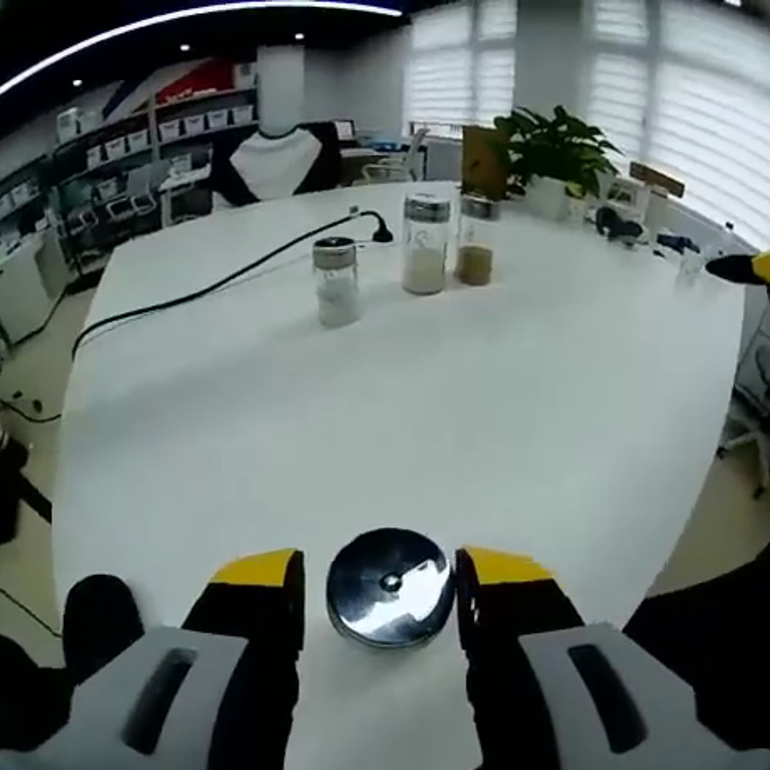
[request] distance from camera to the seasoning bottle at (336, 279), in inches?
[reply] That's 13 inches.
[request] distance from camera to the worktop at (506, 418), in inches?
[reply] That's 11 inches.
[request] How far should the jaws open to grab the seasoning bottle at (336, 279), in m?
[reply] Around 0.04 metres, I'd say.
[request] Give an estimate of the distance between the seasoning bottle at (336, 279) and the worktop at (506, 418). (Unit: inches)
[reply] Estimated: 8 inches.
